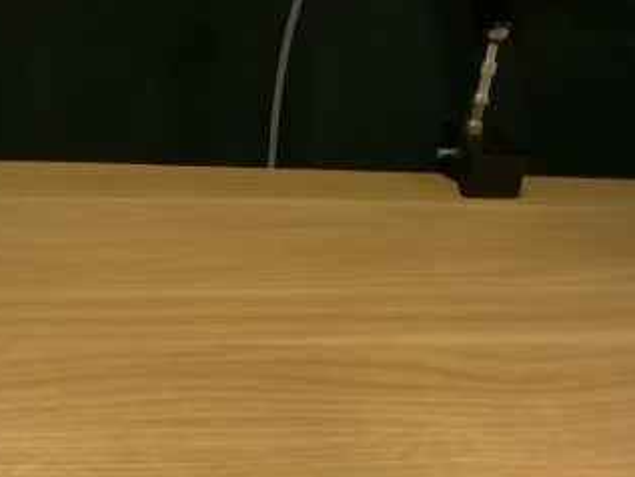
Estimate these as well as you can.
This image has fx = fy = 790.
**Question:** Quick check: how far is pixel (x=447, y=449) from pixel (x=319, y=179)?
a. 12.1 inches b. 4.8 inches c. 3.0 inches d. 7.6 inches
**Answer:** a.

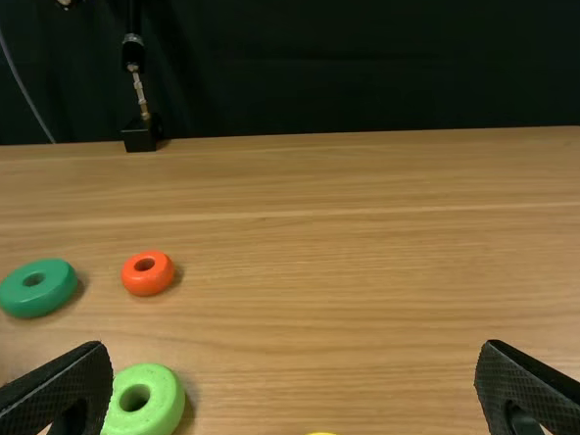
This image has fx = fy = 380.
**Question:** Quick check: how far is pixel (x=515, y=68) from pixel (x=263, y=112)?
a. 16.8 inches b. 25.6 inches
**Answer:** a.

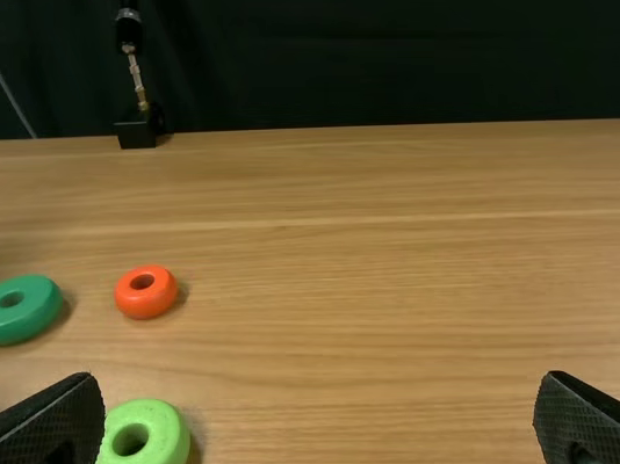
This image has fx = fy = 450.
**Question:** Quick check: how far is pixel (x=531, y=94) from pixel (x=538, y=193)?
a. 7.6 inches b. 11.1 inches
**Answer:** b.

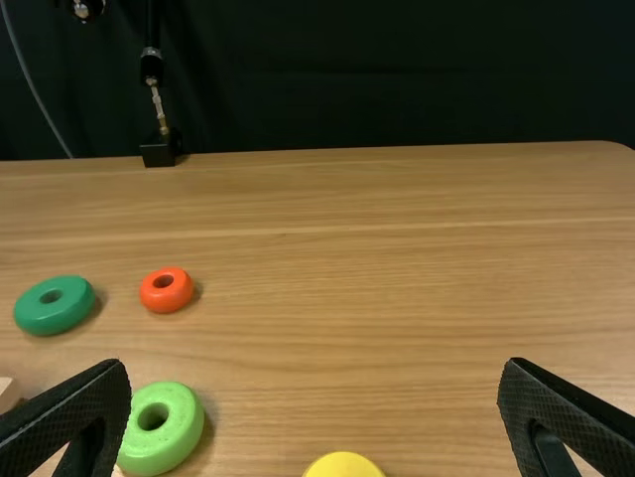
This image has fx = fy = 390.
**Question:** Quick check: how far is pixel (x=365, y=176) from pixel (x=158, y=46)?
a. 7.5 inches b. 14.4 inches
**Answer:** b.

